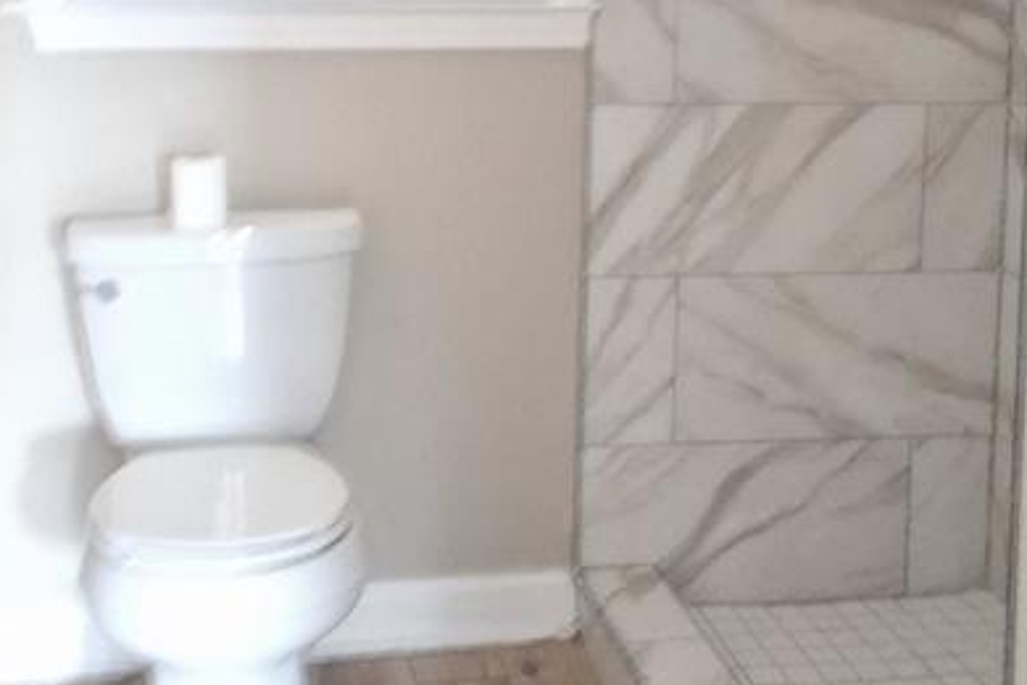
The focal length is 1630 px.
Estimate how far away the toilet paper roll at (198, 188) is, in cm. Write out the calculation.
Endpoints: (198, 153), (198, 233)
Real size: about 12.5 cm
Size in the image = 233 - 153 = 80 px
Distance = focal length * real size / size in the image = 1630 * 12.5 / 80 = 254.7 cm
